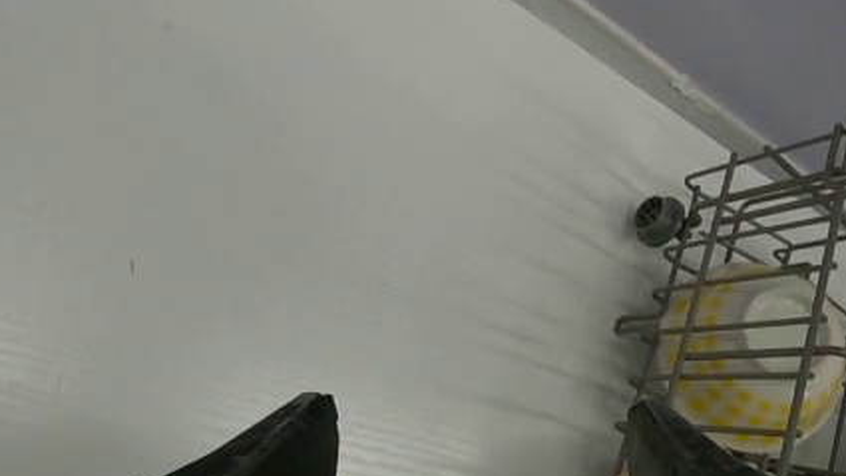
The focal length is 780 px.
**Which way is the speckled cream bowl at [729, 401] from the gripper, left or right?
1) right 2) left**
1

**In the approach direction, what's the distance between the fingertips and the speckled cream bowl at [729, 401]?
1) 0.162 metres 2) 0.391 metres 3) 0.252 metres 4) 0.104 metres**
1

